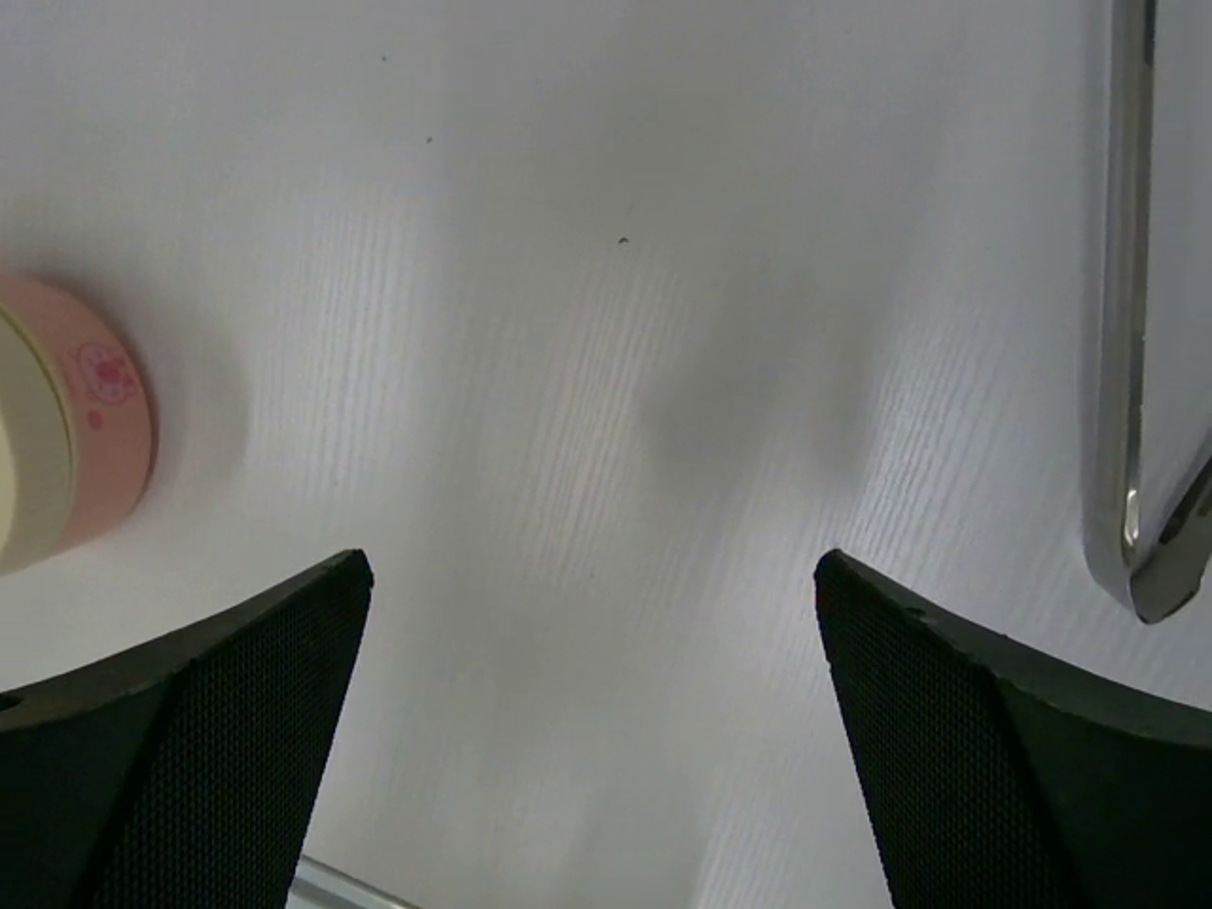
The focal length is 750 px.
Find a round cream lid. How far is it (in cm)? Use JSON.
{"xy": [35, 449], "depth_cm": 24.9}
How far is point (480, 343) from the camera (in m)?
0.262
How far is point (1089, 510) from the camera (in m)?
0.226
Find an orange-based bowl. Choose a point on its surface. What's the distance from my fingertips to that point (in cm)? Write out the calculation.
Where the fingertips would meet: pixel (587, 561), depth ≈ 14.9 cm
Orange-based bowl: pixel (78, 444), depth ≈ 26.3 cm
Forward = object depth - fingertip depth = 26.3 - 14.9 = 11.4 cm
Right of the fingertips ≈ -18.5 cm
Down from the fingertips ≈ -2.6 cm
Total distance = sqrt(forward^2 + right^2 + down^2) = sqrt(11.4^2 + (-18.5)^2 + (-2.6)^2) = 21.9 cm
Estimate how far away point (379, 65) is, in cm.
24.6
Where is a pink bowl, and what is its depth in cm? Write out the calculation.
Pixel: (89, 368)
Opposite edges: (62, 292), (107, 528)
Span in pixels = sqrt((107 - 62)^2 + (528 - 292)^2) = 240 px
True span ≈ 9.3 cm
Distance from the camera = focal length * true span / span in pixels = 750 * 9.3 / 240 = 29.1 cm
